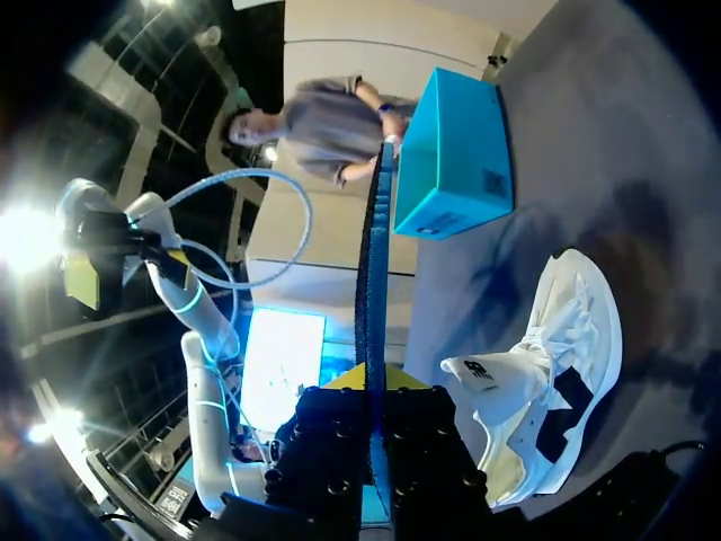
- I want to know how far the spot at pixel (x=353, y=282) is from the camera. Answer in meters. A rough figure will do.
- I'd say 1.85 m.
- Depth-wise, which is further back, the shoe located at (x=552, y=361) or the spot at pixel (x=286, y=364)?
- the spot at pixel (x=286, y=364)
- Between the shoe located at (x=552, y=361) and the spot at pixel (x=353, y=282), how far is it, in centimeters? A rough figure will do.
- They're about 174 cm apart.
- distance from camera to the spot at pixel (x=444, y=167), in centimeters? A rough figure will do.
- It's 32 cm away.
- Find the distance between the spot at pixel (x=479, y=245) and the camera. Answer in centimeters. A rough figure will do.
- 45 cm or so.
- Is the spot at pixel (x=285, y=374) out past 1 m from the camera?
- yes
